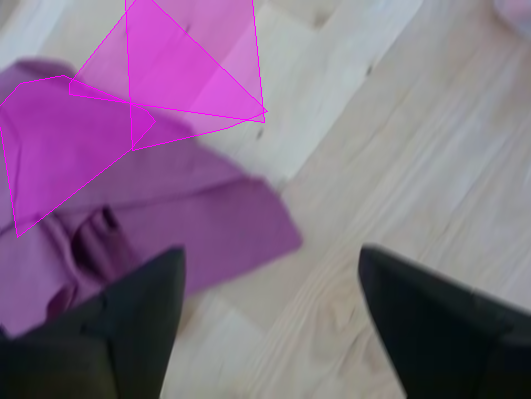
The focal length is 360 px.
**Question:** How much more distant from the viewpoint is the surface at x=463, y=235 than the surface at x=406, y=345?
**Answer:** Something like 14.6 centimetres.

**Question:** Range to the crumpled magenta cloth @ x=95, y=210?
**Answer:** 23.1 centimetres, roughly.

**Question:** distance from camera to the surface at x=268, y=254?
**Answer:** 24.0 centimetres from the camera.

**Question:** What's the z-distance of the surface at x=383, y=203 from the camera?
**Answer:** 23.7 centimetres from the camera.

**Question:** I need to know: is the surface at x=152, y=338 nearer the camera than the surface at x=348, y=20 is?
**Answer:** yep

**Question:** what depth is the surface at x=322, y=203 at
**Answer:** Around 24.2 centimetres.

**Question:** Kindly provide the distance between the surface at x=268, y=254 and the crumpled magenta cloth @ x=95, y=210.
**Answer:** Straight line: 11.9 centimetres.

